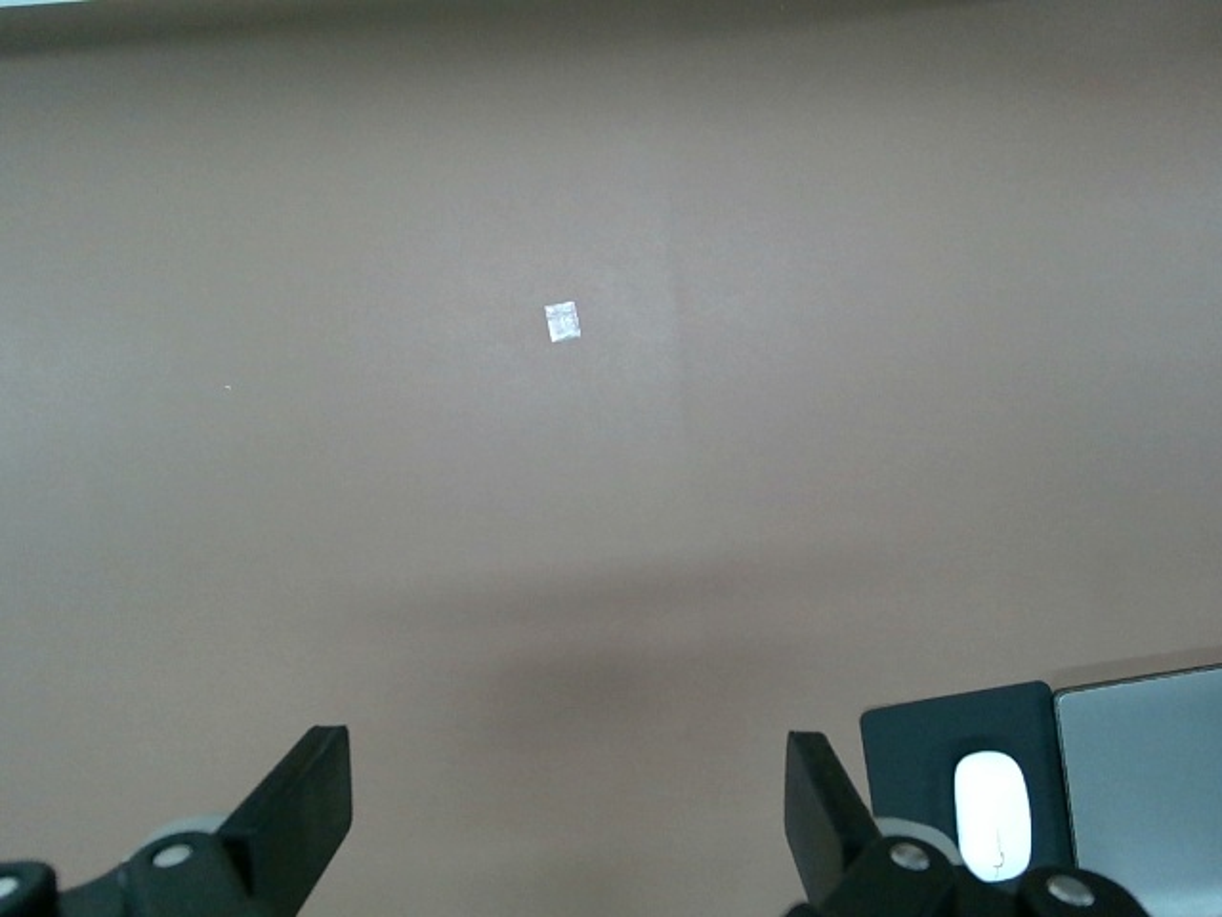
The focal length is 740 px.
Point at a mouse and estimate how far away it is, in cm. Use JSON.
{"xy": [990, 784], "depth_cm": 60.7}
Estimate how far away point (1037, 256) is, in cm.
59.2
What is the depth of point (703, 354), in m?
0.599
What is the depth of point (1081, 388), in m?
0.599
